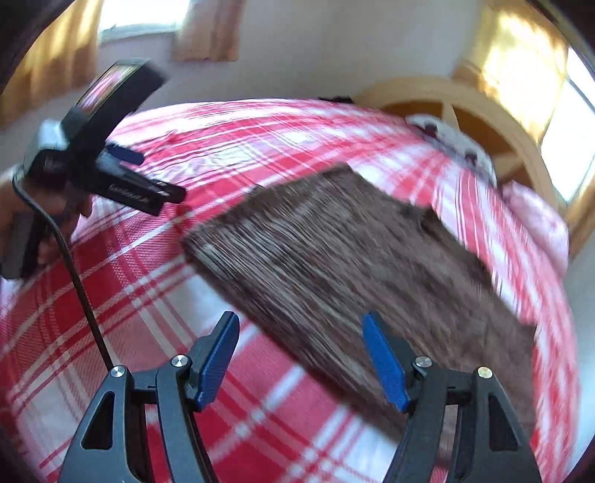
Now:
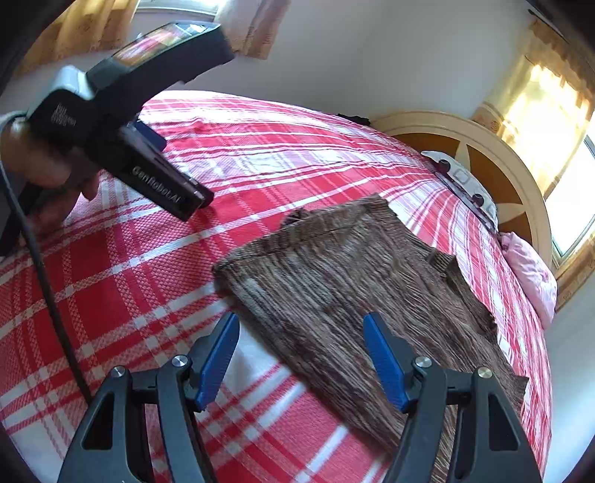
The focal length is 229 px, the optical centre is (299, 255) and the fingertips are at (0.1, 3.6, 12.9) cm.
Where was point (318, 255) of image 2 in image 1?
[271, 218]
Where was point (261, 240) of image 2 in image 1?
[221, 215]
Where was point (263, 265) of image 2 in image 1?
[221, 234]
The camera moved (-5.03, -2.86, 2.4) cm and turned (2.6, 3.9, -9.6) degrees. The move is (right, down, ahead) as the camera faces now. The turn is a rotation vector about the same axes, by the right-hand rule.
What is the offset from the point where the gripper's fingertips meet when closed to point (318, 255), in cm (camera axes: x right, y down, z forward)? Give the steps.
In image 1: (271, 218)
Lens distortion: small
With the camera's turn undone = (271, 218) rotated by (-2.6, -3.9, 9.6) degrees = (261, 223)
Disparity in x = 261 - 318 = -57 px
Pixels from centre = 261 - 299 = -38 px
Depth = (focal length × move right - pixels from centre × move ahead) / disparity = (229 × (-5.03) - (-38) × 2.4) / (-57) = (-1151.87 - (-91.2)) / (-57) = -1060.67 / (-57) = 18.6 cm
Right of the camera = (x - centre x) × depth / focal length = (318 - 299) × 18.6 / 229 = 1.5 cm
Down from the camera = (y - centre y) × depth / focal length = (255 - 255) × 18.6 / 229 = 0.0 cm
From the fingertips = (right, down, depth) - fingertips = (1.5, 0.0, 18.6) - (0.1, 3.6, 12.9) = (1.4, -3.6, 5.7) cm
If I closed now, would that point be between the fingertips? no
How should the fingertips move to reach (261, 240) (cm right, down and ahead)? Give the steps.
In image 1: (221, 215)
Lens distortion: too large to triangulate
Depth ≈ 16.7 cm
Right of the camera = (x - centre x) × depth / focal length = (261 - 299) × 16.7 / 229 = -2.8 cm
Down from the camera = (y - centre y) × depth / focal length = (240 - 255) × 16.7 / 229 = -1.1 cm
From the fingertips = (right, down, depth) - fingertips = (-2.8, -1.1, 16.7) - (0.1, 3.6, 12.9) = (-2.9, -4.7, 3.8) cm
If I closed now, would that point be between the fingertips? no
